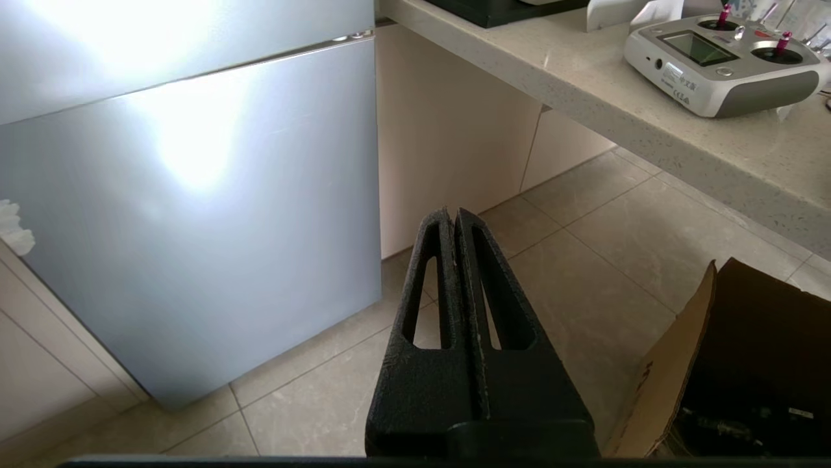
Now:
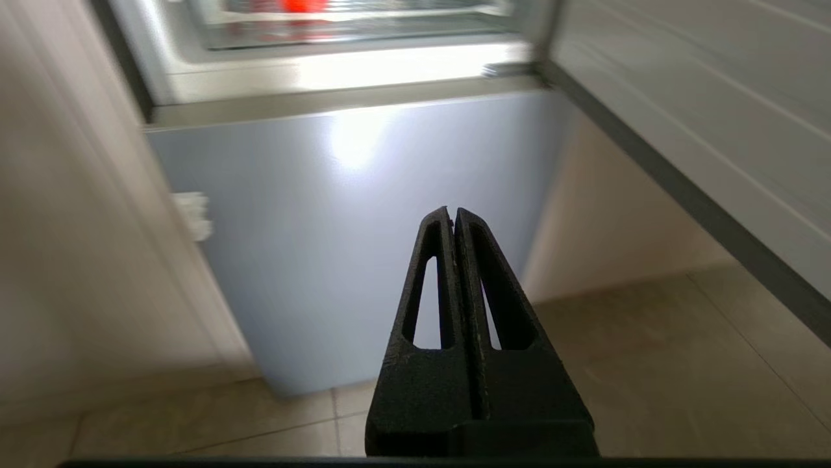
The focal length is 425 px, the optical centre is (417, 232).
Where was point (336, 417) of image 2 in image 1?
[241, 408]
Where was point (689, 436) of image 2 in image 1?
[546, 320]
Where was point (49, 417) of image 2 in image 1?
out of view
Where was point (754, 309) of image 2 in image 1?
[575, 210]
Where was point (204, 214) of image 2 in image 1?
[20, 224]
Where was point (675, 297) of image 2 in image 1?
[517, 217]
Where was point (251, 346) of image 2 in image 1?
[124, 359]
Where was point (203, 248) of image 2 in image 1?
[32, 263]
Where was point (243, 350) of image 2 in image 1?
[118, 373]
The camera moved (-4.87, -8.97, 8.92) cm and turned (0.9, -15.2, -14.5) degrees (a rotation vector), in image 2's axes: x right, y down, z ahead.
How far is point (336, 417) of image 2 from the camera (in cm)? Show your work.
Match in image 1: (241, 408)
Lens distortion: small
Without the rotation = (241, 408) rotated by (-0.9, 15.2, 14.5) degrees = (326, 369)
Shift in y = 369 - 417 = -48 px
Pixels from centre = 369 - 232 = 137 px
Depth = (focal length * move down - pixels from centre * move ahead) / shift = (425 * (-8.97) - 137 * 8.92) / (-48) = (-3812.25 - 1222.04) / (-48) = -5034.29 / (-48) = 104.9 cm
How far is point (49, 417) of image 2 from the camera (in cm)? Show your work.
Match in image 1: out of view, so can't triangulate
Depth by eye ≈ 98.8 cm
